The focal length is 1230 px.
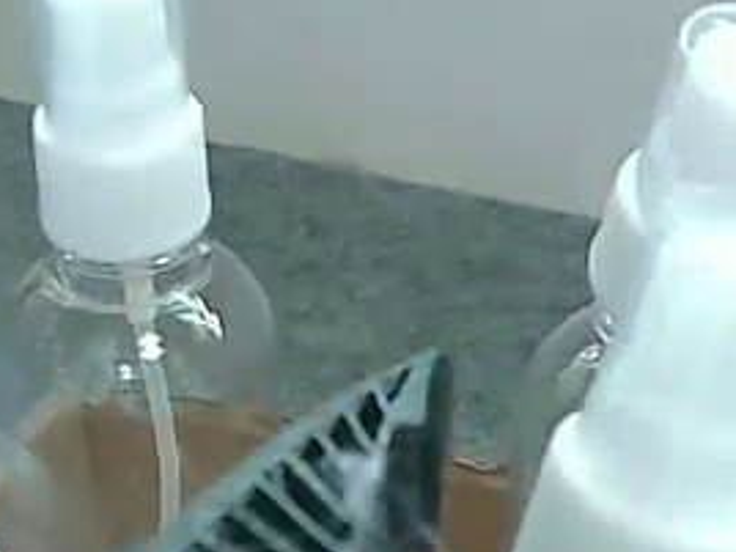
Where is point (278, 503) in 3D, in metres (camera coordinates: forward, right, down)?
(0.106, -0.007, 0.018)

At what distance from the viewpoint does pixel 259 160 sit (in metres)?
0.41

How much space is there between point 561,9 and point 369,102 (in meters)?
0.07

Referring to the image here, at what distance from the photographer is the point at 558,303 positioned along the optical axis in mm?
344

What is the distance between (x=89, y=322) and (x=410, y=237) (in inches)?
7.77

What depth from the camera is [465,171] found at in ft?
1.29

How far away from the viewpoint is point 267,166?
1.347ft

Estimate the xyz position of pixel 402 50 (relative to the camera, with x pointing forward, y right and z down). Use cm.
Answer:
(38.0, 1.0, -6.9)

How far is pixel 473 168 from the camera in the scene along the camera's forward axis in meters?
0.39

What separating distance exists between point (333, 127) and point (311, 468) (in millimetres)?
302

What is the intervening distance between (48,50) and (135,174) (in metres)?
0.02

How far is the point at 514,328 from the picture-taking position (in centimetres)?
33.6

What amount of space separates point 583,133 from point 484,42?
0.134 feet

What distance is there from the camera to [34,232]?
376 mm

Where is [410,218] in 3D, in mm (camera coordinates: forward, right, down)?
(384, 13, -18)

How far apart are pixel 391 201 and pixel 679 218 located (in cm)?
24.9

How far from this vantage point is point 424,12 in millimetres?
370

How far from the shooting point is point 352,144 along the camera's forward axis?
405 mm
